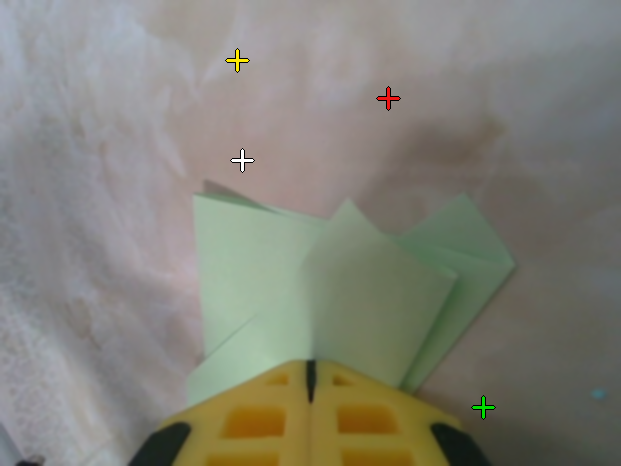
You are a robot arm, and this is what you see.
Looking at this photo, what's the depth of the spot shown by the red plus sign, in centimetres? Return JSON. {"estimate_cm": 6.7}
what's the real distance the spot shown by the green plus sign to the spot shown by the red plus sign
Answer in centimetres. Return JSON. {"estimate_cm": 5.9}
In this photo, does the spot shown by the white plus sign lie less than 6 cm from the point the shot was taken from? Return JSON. {"estimate": false}
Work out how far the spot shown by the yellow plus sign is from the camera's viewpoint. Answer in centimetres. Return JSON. {"estimate_cm": 8.9}
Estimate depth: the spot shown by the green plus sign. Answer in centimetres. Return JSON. {"estimate_cm": 6.9}
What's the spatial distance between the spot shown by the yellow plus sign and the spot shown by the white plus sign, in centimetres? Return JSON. {"estimate_cm": 2.3}
